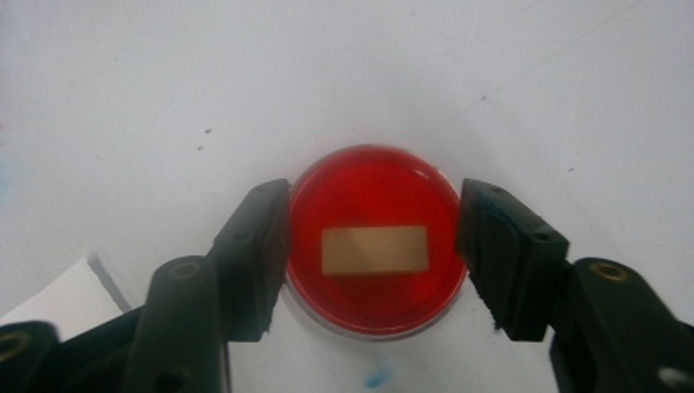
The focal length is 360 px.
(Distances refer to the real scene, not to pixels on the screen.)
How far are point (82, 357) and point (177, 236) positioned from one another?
0.097 metres

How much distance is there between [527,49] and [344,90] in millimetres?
98

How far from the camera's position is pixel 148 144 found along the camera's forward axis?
0.543ft

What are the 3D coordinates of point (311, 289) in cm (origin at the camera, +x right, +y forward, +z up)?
(-1.3, 13.7, -3.5)

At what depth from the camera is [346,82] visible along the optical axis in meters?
0.176

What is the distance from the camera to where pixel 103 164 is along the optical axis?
16.3cm

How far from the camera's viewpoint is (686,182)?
166 mm

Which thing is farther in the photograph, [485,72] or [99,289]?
[485,72]

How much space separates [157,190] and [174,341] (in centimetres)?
12.2

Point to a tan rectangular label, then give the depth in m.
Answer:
(375,249), 0.119 m

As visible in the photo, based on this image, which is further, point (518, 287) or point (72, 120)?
point (72, 120)

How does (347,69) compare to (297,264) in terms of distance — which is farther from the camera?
(347,69)

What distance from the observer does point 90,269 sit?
150 mm

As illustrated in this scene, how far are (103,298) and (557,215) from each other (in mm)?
200

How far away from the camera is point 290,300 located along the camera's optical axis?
0.148m

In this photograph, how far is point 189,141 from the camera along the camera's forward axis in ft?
0.545

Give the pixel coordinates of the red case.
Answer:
[372,189]

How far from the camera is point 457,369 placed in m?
0.143

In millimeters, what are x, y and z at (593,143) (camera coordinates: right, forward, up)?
(119, 170, 26)
